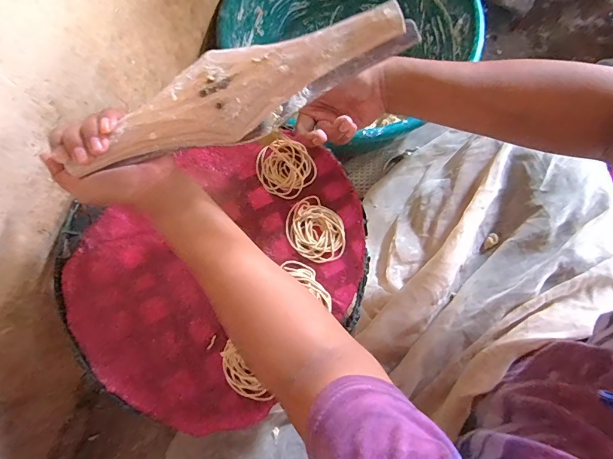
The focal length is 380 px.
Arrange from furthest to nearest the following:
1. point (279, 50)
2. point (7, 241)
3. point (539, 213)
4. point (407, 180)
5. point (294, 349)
point (407, 180), point (539, 213), point (7, 241), point (294, 349), point (279, 50)

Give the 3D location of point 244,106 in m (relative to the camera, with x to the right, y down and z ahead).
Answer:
(-0.049, -0.097, 0.299)

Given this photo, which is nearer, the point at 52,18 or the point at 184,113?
the point at 184,113

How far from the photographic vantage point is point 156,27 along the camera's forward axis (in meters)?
0.544

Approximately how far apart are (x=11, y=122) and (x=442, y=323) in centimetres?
53.0

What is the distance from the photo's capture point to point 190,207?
35.6 centimetres

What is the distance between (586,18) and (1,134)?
1.088 meters

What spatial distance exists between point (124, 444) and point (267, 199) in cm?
51.1

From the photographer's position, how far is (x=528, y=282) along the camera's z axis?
454 millimetres

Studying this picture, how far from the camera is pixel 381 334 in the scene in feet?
1.645

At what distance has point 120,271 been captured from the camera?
442 millimetres

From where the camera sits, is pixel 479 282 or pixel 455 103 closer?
pixel 455 103

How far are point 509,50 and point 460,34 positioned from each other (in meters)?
0.247

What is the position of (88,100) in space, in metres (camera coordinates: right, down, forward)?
(-0.262, -0.156, 0.460)

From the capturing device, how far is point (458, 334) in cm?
46.5

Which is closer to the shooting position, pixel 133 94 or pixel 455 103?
pixel 455 103

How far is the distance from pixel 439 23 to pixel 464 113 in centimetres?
47.0

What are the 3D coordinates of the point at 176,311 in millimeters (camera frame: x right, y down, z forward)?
(-148, 94, 434)

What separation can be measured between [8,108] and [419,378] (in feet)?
1.787

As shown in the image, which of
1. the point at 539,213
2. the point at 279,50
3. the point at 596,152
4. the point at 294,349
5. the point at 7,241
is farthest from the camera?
the point at 539,213

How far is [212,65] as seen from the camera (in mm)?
302

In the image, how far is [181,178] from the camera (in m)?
0.370

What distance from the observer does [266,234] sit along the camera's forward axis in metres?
0.453
